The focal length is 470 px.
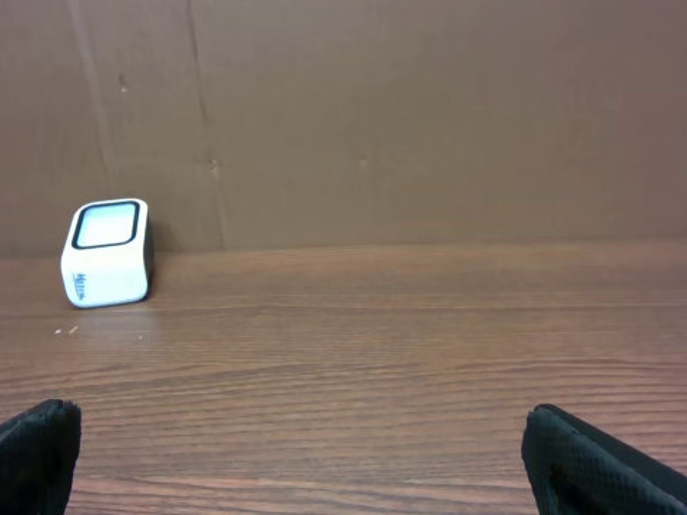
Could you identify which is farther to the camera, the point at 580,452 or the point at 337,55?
the point at 337,55

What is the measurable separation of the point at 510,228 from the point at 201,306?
40.6 cm

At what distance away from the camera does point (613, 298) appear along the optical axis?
0.497 meters

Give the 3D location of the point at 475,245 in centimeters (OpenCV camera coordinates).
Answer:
(17.2, -1.6, 62.7)

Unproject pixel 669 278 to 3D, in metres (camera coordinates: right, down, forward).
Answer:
(0.352, 0.022, 0.532)

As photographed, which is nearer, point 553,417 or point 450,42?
point 553,417

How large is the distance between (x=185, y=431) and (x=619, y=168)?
1.880 feet

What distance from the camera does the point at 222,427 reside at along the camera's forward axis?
1.114 ft

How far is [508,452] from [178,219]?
0.492 m

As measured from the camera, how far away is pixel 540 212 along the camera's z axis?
2.030 ft

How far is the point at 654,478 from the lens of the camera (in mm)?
67

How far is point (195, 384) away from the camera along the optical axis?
383 millimetres

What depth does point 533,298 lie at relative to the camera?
500mm

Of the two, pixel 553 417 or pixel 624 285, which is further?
pixel 624 285

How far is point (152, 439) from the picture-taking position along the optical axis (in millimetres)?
328

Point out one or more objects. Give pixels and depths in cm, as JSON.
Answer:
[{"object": "wall", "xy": [424, 116], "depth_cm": 56.6}]

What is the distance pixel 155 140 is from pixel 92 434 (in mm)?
378

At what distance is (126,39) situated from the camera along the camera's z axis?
0.525 metres
